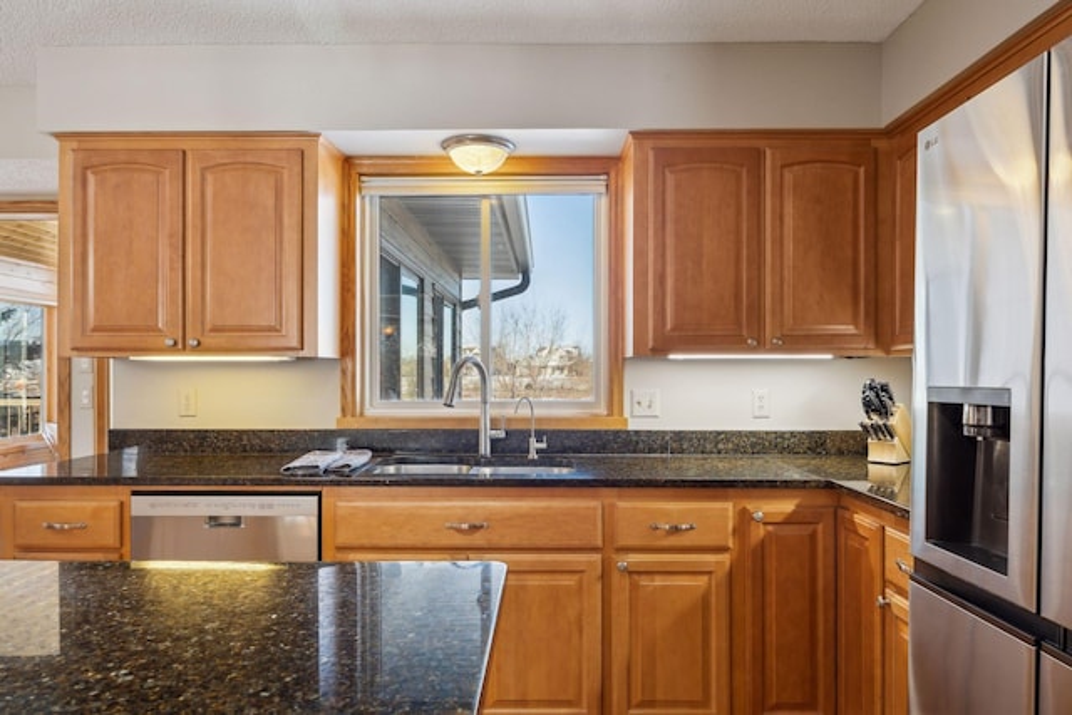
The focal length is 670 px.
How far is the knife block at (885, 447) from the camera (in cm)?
240.4
